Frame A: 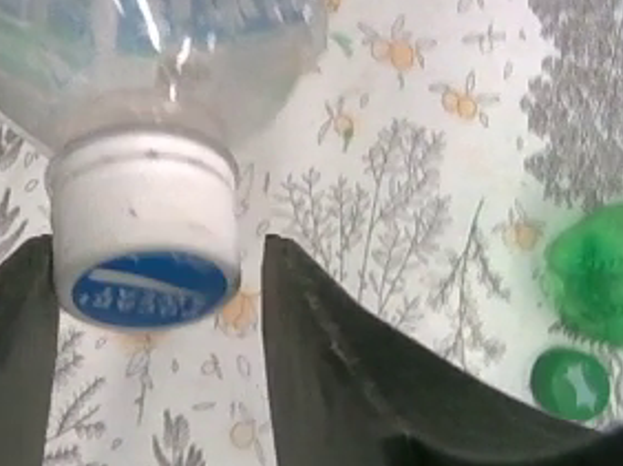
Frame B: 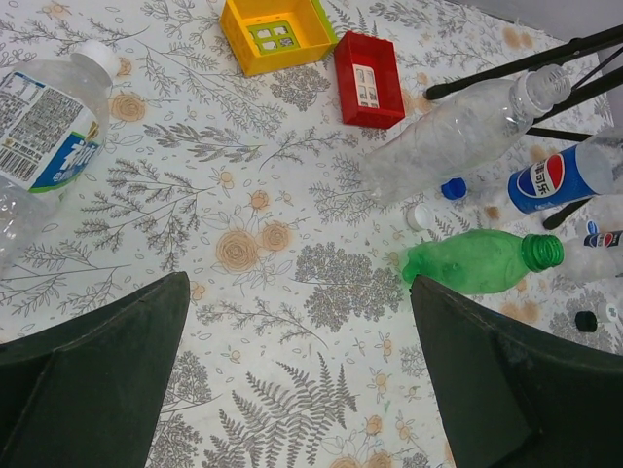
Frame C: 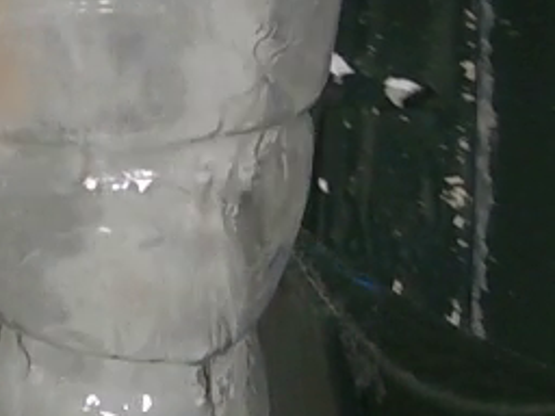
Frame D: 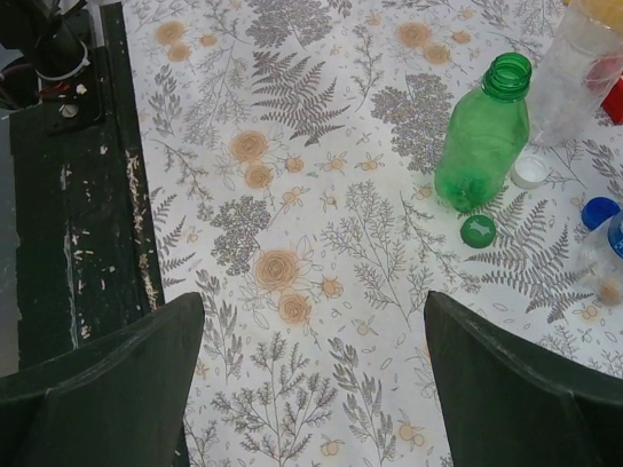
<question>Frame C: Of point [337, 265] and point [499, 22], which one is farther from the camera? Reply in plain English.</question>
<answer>Point [499, 22] sits farther back.</answer>
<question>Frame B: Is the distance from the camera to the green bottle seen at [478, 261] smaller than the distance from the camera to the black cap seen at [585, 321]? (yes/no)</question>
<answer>Yes.</answer>
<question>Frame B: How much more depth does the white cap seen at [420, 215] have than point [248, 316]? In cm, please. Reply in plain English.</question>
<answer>Roughly 9.2 centimetres.</answer>
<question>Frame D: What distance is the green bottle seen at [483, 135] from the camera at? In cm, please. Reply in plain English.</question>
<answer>Roughly 33.0 centimetres.</answer>
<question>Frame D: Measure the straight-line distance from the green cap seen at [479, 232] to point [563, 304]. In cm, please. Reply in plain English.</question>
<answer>~9.4 centimetres</answer>
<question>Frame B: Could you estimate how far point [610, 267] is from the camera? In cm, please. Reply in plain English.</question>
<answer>Estimated at 48.8 centimetres.</answer>
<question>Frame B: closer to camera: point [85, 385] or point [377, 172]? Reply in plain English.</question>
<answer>Looks like point [85, 385].</answer>
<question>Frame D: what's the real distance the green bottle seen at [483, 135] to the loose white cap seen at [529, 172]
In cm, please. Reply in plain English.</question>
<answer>About 12.7 centimetres apart.</answer>
